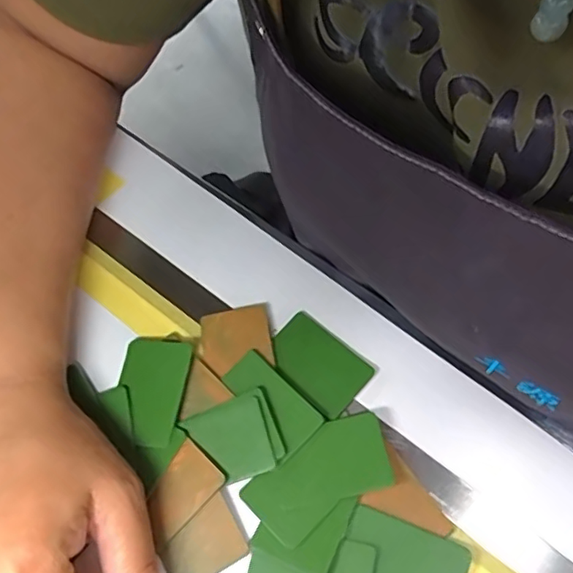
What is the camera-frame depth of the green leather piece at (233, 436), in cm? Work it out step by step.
Edges: (179, 427), (261, 391)
Real span parallel to the image plane ≈ 4.2 cm
Span in the image = √((261 - 179)² + (427 - 391)²) = 90 px
Focal length ≈ 570 px
Depth = focal length · real span / span in the image = 570 · 4.2 / 90 = 26.6 cm
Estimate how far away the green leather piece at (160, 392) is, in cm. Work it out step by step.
Edges: (166, 339), (139, 445)
Real span parallel to the image plane ≈ 5.3 cm
Span in the image = √((166 - 139)² + (445 - 339)²) = 109 px
Depth = focal length · real span / span in the image = 570 · 5.3 / 109 = 27.7 cm
